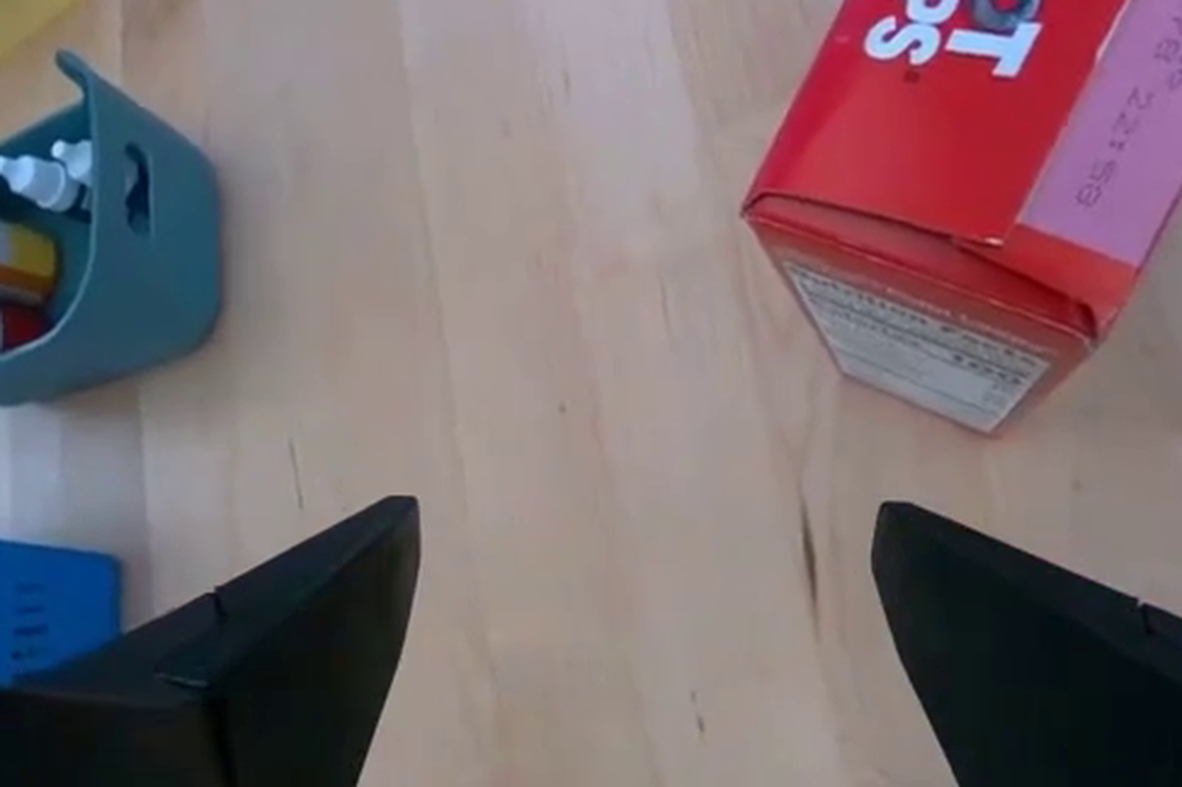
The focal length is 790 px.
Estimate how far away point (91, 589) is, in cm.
28.5
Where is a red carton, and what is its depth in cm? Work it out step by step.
Pixel: (1018, 88)
Opposite edges: (827, 34), (1167, 211)
Size in pixels = √((1167 - 827)² + (211 - 34)²) = 383 px
Real size ≈ 4.2 cm
Depth = focal length × real size / size in pixels = 790 × 4.2 / 383 = 8.7 cm
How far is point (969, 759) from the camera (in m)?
0.085
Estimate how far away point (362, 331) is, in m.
0.269
